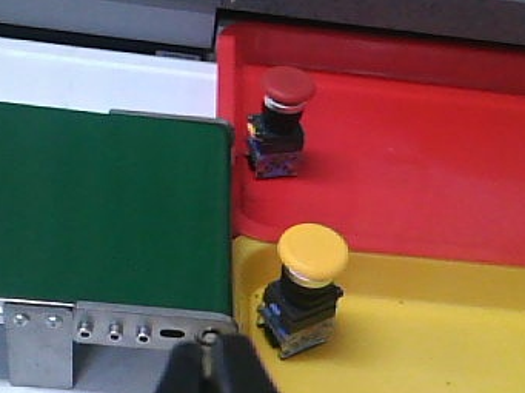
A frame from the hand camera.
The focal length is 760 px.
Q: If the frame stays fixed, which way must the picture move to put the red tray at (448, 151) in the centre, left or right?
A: left
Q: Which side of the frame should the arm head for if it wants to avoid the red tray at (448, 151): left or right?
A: left
